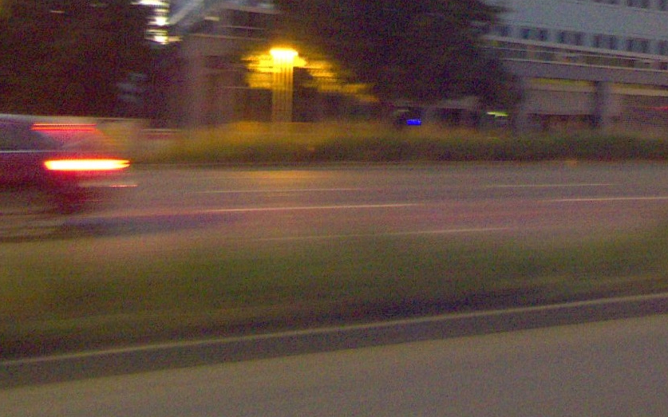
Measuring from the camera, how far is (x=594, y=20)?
45.0 meters

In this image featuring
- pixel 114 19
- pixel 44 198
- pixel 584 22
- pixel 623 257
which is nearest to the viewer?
pixel 623 257

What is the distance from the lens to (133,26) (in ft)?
111

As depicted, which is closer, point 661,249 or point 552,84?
point 661,249

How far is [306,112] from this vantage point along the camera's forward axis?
3628 centimetres

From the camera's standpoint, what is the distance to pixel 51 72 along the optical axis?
114ft

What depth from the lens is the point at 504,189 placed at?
16.2 meters

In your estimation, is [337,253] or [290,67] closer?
[337,253]

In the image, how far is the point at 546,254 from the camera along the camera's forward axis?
21.2 feet

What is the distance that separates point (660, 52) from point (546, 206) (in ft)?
132

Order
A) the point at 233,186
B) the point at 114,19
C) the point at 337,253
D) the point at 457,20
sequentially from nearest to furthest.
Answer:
the point at 337,253 < the point at 233,186 < the point at 457,20 < the point at 114,19

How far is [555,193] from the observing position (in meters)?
15.3

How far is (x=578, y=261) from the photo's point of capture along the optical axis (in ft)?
20.7

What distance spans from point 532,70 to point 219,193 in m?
26.0

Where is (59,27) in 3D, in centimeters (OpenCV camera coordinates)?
(-1083, -711, 3399)

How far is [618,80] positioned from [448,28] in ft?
45.7

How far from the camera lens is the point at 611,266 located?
635 centimetres

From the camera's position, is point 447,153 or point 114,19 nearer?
point 447,153

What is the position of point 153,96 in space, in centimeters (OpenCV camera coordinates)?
(-1014, -634, 4796)

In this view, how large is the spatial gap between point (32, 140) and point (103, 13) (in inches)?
969

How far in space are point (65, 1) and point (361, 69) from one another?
42.1ft

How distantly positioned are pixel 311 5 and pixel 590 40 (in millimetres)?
24693

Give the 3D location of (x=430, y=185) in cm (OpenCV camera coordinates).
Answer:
(215, -47, 1740)
